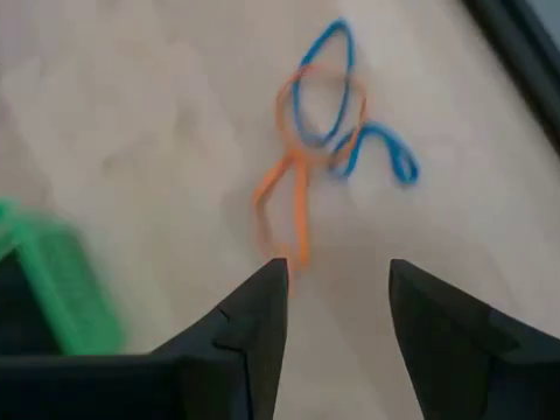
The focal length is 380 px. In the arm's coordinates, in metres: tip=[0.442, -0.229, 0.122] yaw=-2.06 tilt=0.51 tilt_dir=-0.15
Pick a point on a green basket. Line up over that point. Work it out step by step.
Green basket: pixel (4, 229)
Spot straight below the gripper: (356, 266)
Gap right in the picture ≈ -0.207 m
Gap up in the picture ≈ 0.021 m
Picture right, in the arm's axes = (cos(yaw), sin(yaw)) = (cos(-2.06), sin(-2.06)) = (-0.470, -0.883)
Picture up, in the arm's axes = (-sin(yaw), cos(yaw)) = (0.883, -0.470)
Move = gap right · picture right + gap up · picture up = -0.207 · (-0.470, -0.883) + 0.021 · (0.883, -0.470) = (0.116, 0.173) m
Goal = tip + move = (0.442, -0.229) + (0.116, 0.173) = (0.558, -0.056) m
Length of the move = √(0.116² + 0.173²) = 0.208 m
Already lined up (within 0.02 m)? 0.208 ≥ 0.02, so no
